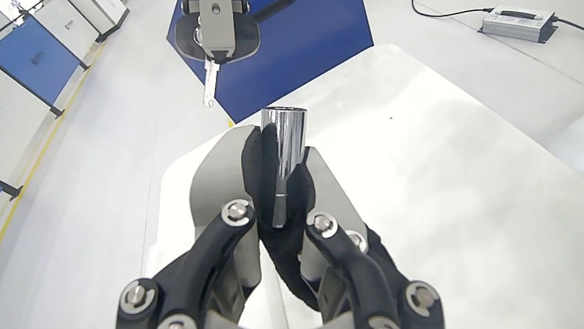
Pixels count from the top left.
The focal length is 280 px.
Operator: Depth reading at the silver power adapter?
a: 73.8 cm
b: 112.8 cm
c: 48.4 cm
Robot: b
